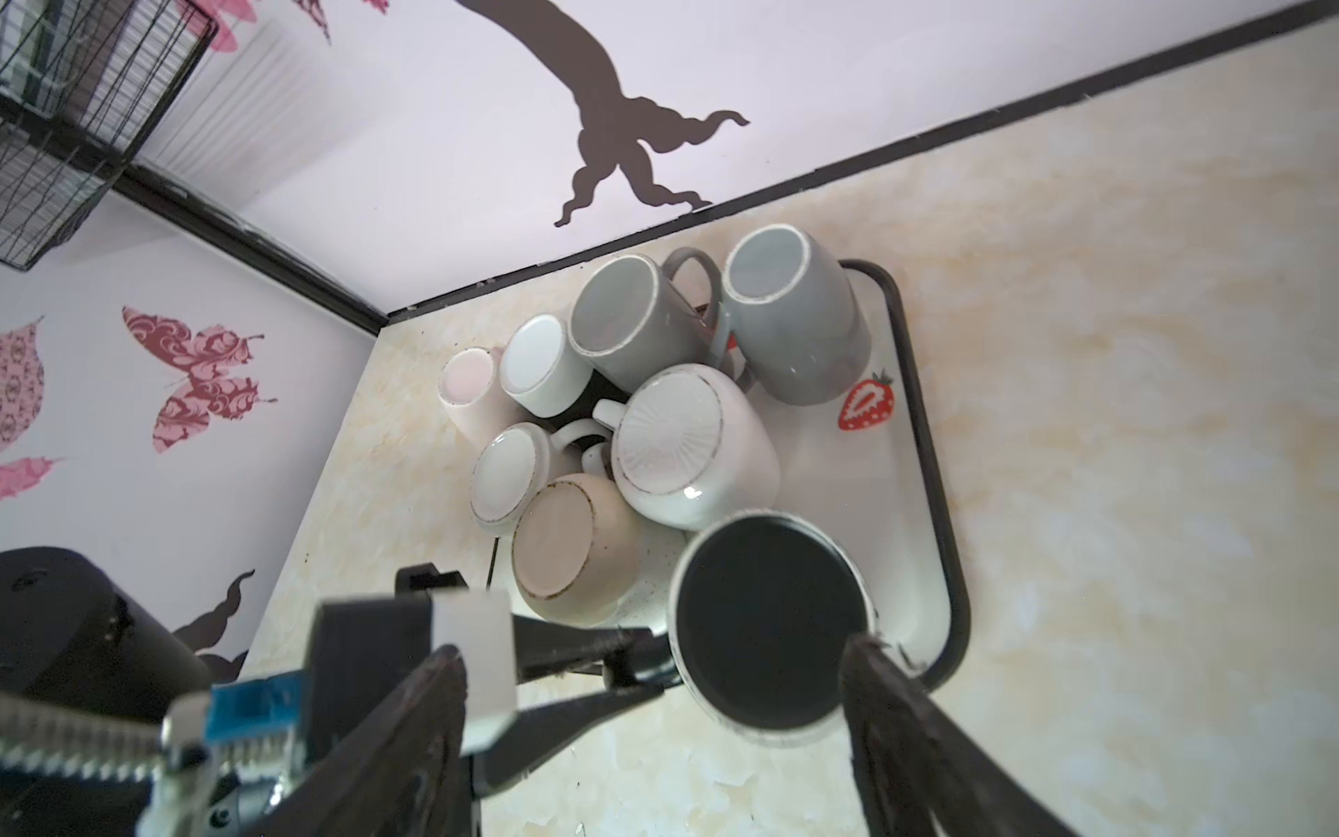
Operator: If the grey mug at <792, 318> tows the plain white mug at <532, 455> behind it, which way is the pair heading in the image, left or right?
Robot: right
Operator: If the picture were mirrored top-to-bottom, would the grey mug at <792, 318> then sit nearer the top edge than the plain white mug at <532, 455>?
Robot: no
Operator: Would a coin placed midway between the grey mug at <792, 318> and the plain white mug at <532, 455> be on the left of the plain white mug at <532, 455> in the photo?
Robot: no
